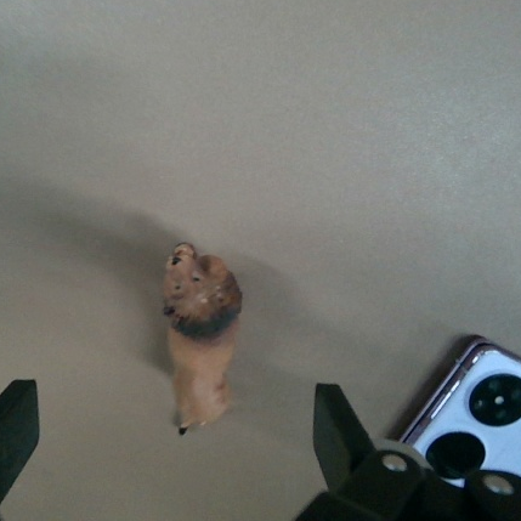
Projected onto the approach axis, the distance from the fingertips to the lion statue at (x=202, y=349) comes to 1.3 in.
